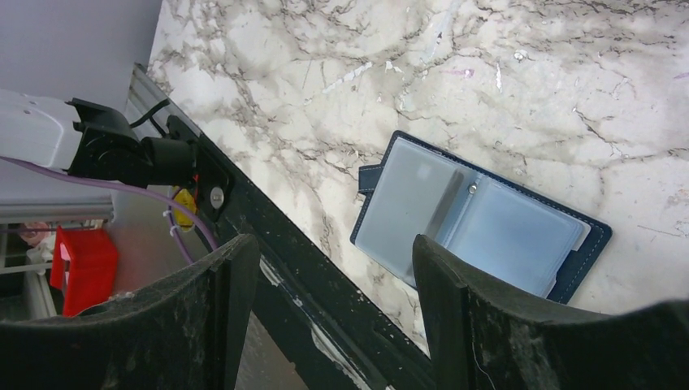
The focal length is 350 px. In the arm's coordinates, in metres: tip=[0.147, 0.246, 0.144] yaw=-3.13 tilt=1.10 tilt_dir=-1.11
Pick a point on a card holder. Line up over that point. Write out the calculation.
Card holder: at (522, 237)
Where the gripper would land: (452, 231)
Error right in the image ≈ 0.044 m
Error up in the image ≈ -0.003 m
Image right, in the arm's axes = (cos(yaw), sin(yaw)) = (cos(-3.13), sin(-3.13)) = (-1.000, -0.012)
Image up, in the arm's axes = (-sin(yaw), cos(yaw)) = (0.012, -1.000)
Move = error right × image right + error up × image up = 0.044 × (-1.000, -0.012) + (-0.003) × (0.012, -1.000) = (-0.044, 0.002) m
New position = tip + move = (0.147, 0.246) + (-0.044, 0.002) = (0.103, 0.248) m
Length of the move = √((-0.044)² + 0.002²) = 0.044 m
Lined up to begin with (within 0.02 m)? 0.044 ≥ 0.02, so no
